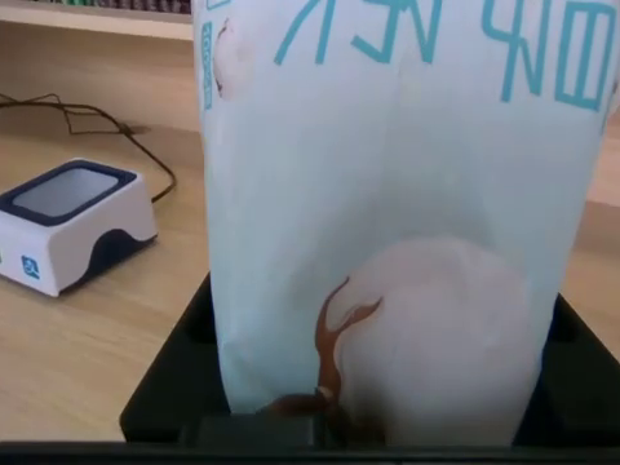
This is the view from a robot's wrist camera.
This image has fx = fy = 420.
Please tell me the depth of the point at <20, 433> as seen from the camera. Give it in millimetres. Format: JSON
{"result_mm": 238}
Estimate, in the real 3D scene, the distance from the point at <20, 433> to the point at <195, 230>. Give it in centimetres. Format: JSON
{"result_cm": 22.1}
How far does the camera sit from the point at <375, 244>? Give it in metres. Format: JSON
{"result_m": 0.063}
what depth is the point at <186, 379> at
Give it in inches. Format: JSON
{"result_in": 3.0}
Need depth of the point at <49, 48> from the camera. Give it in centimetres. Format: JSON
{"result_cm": 71.6}
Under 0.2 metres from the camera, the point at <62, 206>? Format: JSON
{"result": false}
